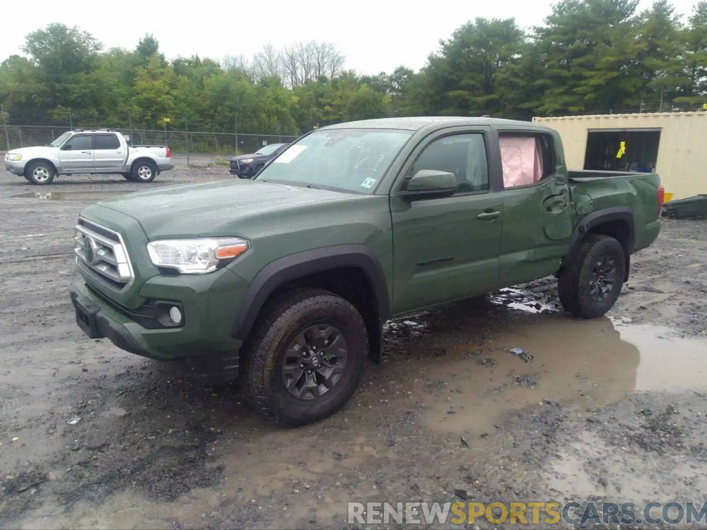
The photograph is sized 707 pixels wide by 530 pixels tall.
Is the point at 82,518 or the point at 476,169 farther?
the point at 476,169

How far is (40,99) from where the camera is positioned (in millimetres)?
36608

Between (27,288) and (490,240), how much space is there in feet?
17.1

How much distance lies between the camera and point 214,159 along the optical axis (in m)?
35.2

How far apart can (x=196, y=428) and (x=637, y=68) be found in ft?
117

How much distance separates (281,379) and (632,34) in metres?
36.1

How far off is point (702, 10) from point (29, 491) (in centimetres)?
4123

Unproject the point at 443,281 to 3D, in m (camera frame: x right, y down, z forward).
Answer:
(0.68, 0.12, 4.08)

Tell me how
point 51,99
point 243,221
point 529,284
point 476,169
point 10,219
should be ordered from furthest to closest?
point 51,99
point 10,219
point 529,284
point 476,169
point 243,221

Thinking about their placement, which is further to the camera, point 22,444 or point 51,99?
point 51,99

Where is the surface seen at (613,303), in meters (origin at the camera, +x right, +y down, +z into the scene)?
(2.77, 0.41, 5.72)

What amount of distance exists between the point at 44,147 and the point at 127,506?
18387 millimetres

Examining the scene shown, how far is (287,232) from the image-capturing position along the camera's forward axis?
3234mm

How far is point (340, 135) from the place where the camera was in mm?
4601

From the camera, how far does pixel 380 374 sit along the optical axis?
4321 millimetres

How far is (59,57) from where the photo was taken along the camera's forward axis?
3720cm

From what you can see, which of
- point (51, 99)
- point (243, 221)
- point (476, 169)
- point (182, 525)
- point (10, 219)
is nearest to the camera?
point (182, 525)

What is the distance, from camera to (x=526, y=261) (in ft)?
15.4

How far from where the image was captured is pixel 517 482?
9.71ft

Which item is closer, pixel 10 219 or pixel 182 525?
pixel 182 525

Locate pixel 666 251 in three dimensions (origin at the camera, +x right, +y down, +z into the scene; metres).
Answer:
(5.25, -0.22, 9.02)

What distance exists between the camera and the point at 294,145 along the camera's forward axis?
194 inches

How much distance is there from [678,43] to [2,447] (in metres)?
36.1
